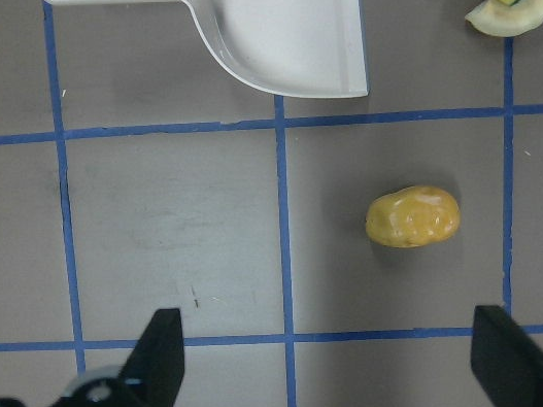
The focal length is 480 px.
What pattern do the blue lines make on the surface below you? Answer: A grid of squares
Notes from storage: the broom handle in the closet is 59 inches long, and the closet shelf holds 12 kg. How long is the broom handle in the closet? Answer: The broom handle in the closet is 59 inches long.
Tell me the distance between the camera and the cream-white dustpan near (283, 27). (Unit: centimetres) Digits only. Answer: 49.7
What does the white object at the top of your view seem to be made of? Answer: Smooth plastic
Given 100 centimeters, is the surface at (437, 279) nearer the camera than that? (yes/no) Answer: yes
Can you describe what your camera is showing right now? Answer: I see a grey surface marked with blue lines, with a shiny yellow lumpy object on the right, part of a white dustpan-like object at the top, a pale green item in the top right corner, and dark gripper fingers at the bottom.
